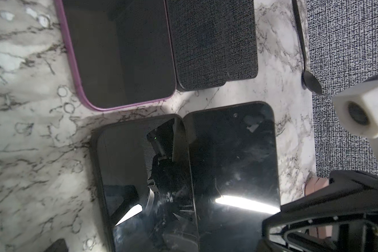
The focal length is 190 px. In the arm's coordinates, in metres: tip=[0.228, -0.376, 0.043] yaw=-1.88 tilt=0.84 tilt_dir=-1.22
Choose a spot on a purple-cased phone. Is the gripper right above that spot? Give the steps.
Purple-cased phone: at (115, 39)
Going straight down, the gripper lands at: (128, 231)
Error right in the picture: about -0.008 m
Error up in the picture: about 0.106 m
Picture right, in the arm's axes = (cos(yaw), sin(yaw)) = (cos(-1.88), sin(-1.88)) = (-0.304, -0.953)
Picture up, in the arm's axes = (-sin(yaw), cos(yaw)) = (0.953, -0.304)
Move = error right * picture right + error up * picture up = -0.008 * (-0.304, -0.953) + 0.106 * (0.953, -0.304) = (0.103, -0.025) m
Target = tip + move = (0.228, -0.376) + (0.103, -0.025) = (0.331, -0.401) m
Length of the move = sqrt(0.103^2 + (-0.025)^2) = 0.106 m
Lined up (within 0.02 m)? 0.106 >= 0.02, so no
